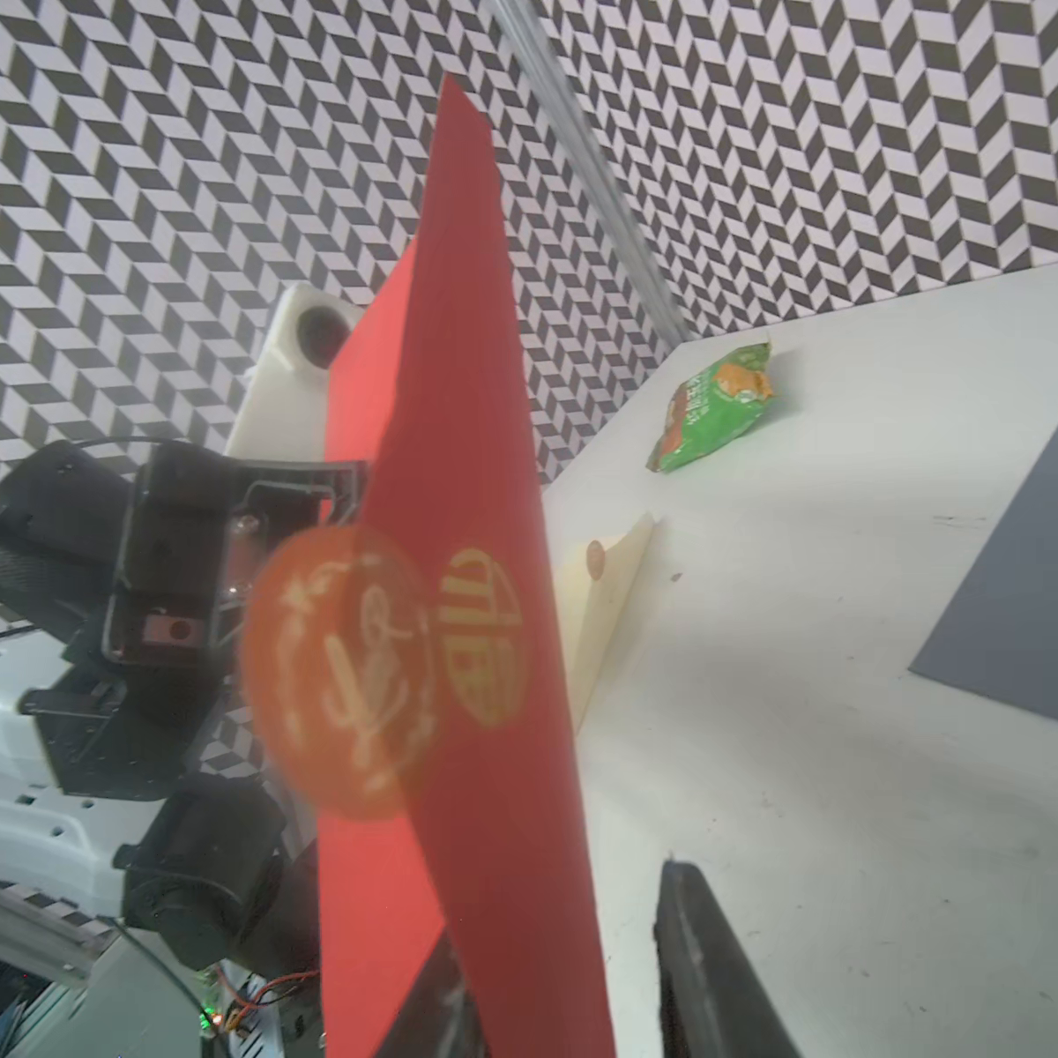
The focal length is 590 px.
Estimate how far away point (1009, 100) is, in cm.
44.0
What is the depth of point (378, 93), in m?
0.622
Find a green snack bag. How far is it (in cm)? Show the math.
Pixel: (721, 398)
Endpoints: (691, 378), (730, 441)
Size in pixels = sqrt((730 - 691)^2 + (441 - 378)^2) = 74 px
Physical size ≈ 7.0 cm
Distance = focal length * physical size / size in pixels = 590 * 7.0 / 74 = 55.8 cm
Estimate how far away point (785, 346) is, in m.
0.633
